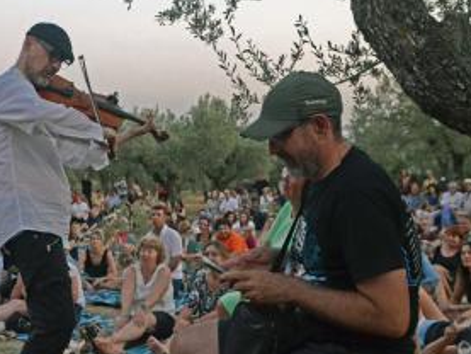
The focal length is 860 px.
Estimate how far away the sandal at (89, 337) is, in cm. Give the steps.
Opposite edges: (89, 322), (89, 351)
True size ≈ 30.0 cm
Size in the image = 351 - 322 = 29 px
Depth = focal length * true size / size in the image = 860 * 30.0 / 29 = 889.7 cm
